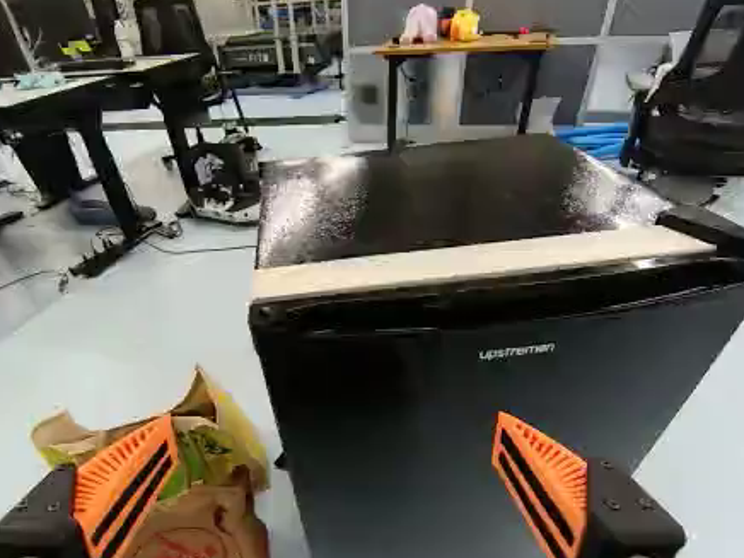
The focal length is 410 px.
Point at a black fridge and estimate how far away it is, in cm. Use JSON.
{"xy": [444, 287], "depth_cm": 34.1}
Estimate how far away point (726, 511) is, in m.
0.922
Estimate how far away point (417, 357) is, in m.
0.358
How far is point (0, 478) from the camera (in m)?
1.135
